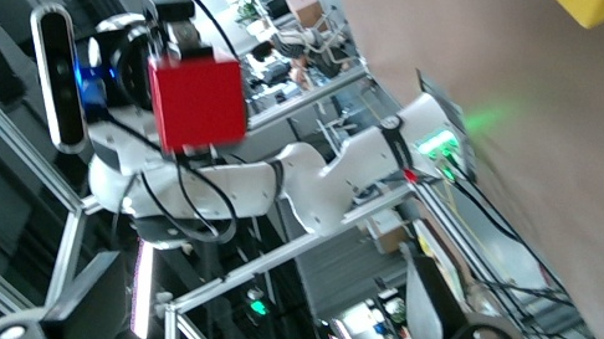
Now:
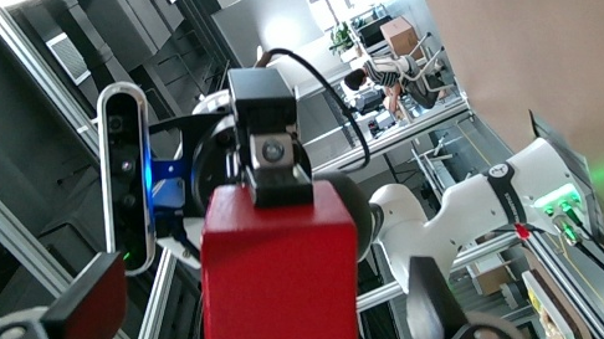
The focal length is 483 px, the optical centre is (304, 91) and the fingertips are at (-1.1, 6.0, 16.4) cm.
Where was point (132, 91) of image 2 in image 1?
[61, 11]
